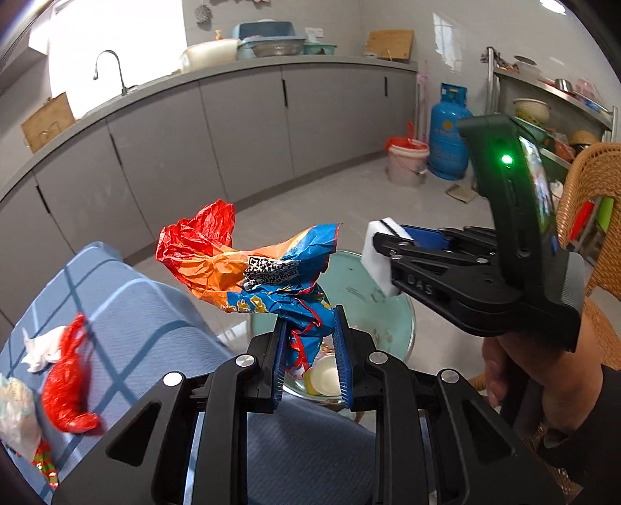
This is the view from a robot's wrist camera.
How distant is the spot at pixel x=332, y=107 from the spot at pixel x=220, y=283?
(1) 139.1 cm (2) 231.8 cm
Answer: 1
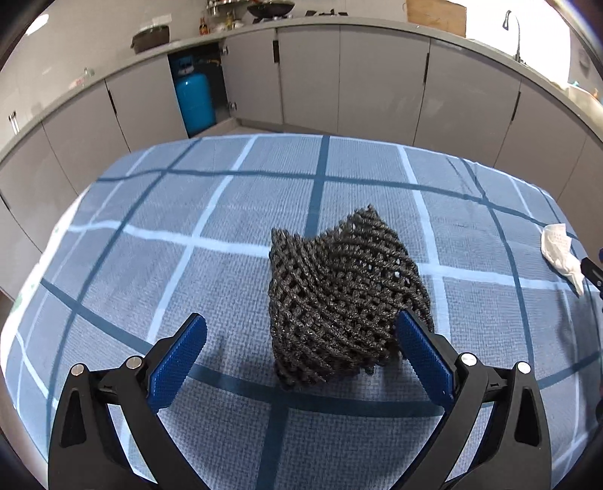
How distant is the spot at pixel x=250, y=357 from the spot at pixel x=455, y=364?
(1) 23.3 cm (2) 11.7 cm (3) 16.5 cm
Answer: 2
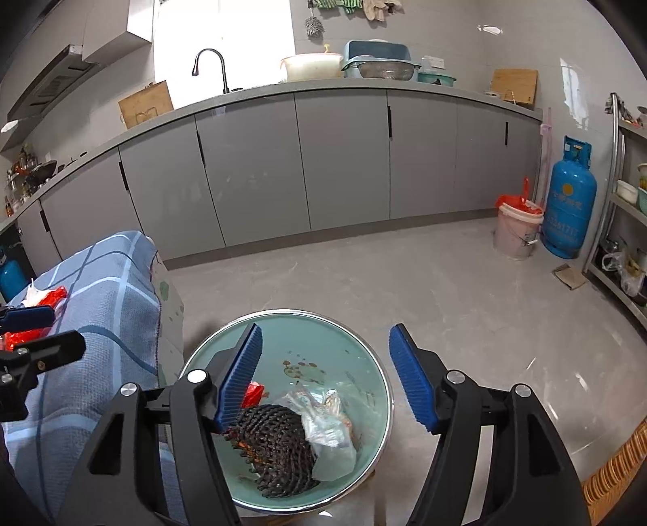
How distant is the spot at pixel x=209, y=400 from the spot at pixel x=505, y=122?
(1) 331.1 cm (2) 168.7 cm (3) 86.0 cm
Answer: 2
